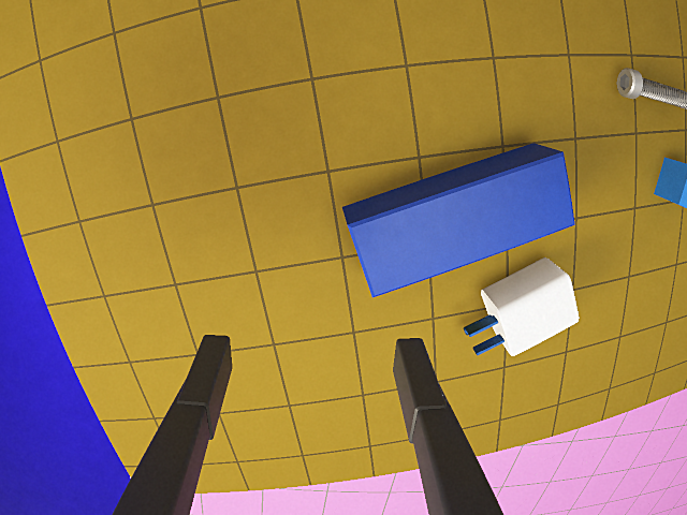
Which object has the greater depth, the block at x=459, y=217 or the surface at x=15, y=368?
the surface at x=15, y=368
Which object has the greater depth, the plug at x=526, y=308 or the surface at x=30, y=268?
the surface at x=30, y=268
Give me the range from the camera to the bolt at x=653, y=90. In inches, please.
7.4 inches
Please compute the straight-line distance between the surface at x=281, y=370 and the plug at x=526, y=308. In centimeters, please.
13.3 centimeters
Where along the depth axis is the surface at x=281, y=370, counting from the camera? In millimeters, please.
242 millimeters
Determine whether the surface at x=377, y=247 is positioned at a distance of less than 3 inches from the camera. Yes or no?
no
